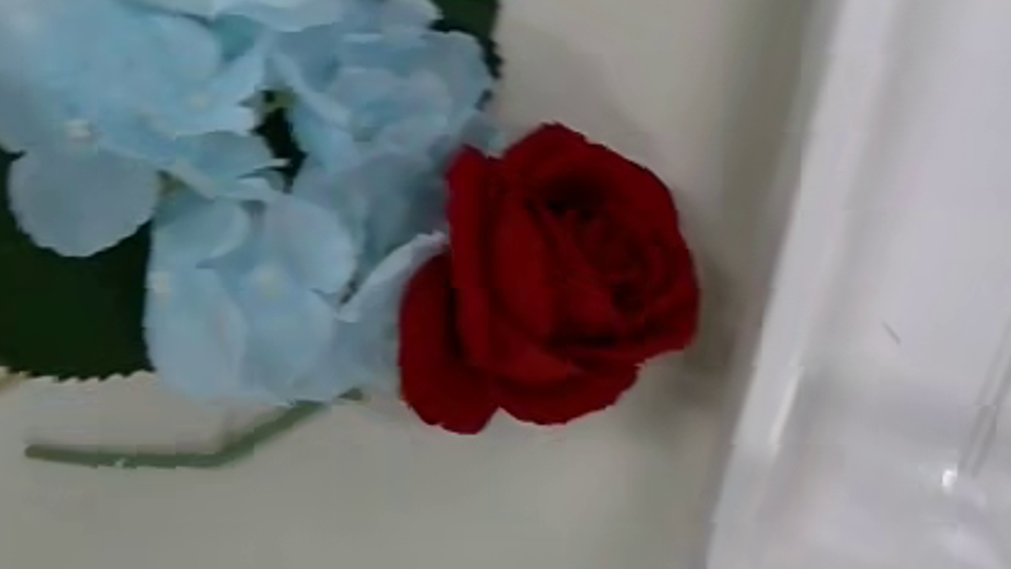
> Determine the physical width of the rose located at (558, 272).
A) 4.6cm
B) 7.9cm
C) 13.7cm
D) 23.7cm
B)
